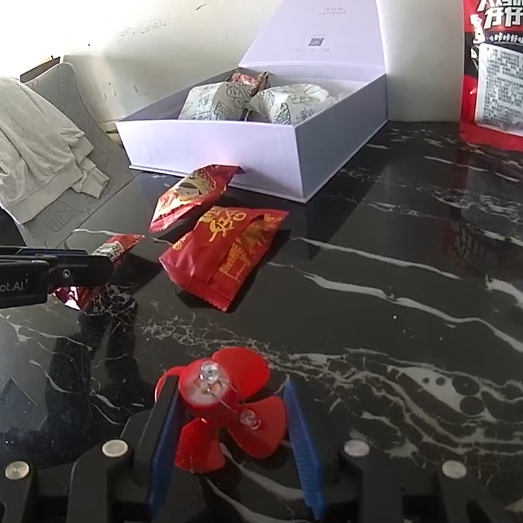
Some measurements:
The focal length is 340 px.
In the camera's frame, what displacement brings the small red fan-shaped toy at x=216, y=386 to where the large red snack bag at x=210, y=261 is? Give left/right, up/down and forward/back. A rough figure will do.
0 inches to the left, then 2 inches up, then 3 inches forward

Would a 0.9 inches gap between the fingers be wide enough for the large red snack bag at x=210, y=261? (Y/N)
N

